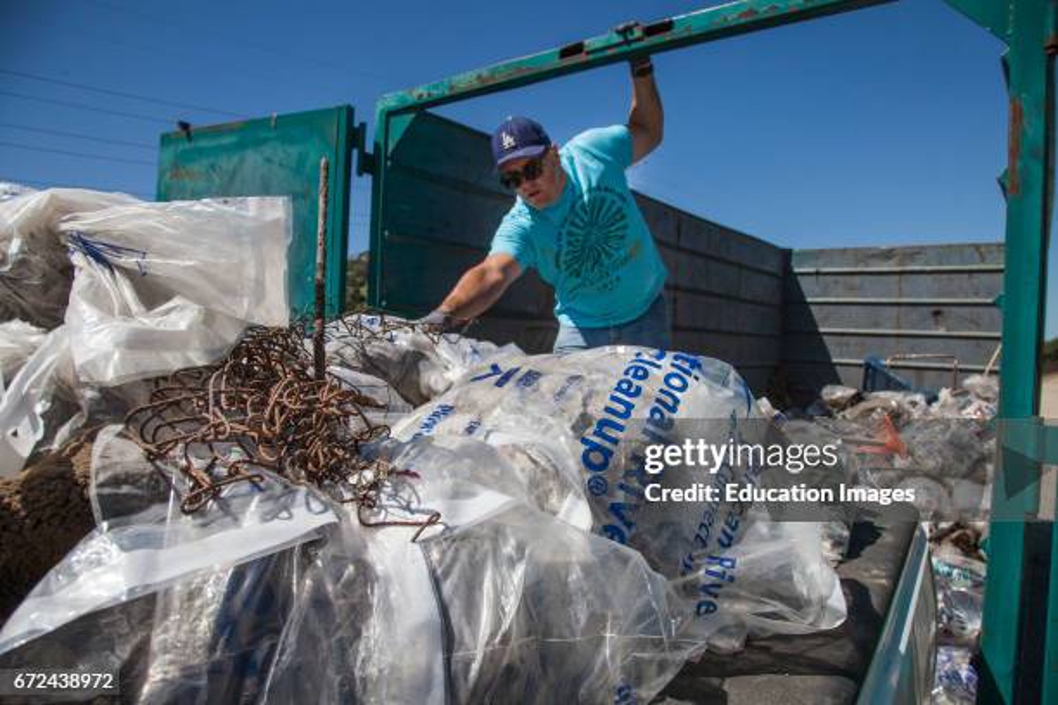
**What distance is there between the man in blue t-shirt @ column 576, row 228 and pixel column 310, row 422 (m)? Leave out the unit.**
1.52

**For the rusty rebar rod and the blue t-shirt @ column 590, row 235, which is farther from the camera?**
blue t-shirt

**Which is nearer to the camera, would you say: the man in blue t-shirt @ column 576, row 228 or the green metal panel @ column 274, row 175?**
man in blue t-shirt

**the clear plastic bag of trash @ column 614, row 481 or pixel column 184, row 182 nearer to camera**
clear plastic bag of trash @ column 614, row 481

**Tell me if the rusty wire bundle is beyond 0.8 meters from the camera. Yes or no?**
yes

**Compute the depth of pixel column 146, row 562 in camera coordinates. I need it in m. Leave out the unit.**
1.23

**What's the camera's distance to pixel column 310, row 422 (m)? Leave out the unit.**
1.55

